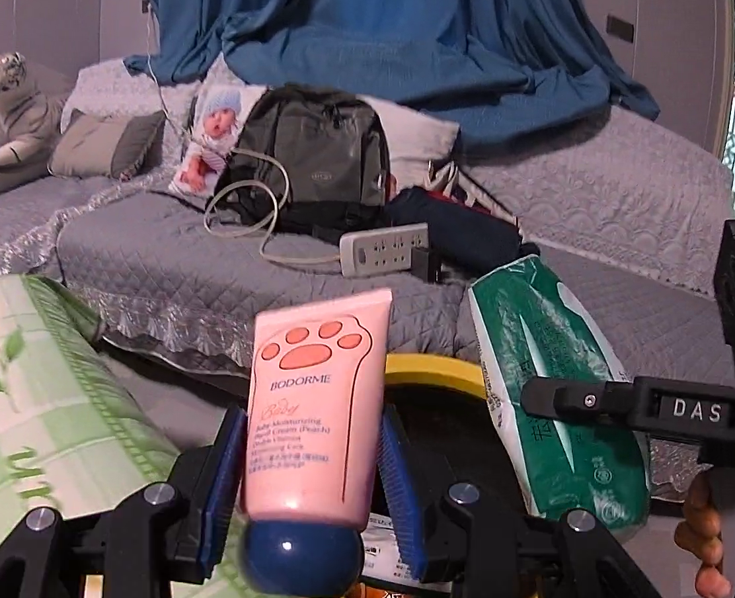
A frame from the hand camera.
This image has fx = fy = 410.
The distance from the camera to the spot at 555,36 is 1.063 m.
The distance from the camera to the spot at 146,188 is 1.110 m.
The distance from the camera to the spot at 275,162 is 0.932 m.
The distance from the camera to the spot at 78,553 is 0.053 m.
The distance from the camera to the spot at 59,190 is 1.071 m.
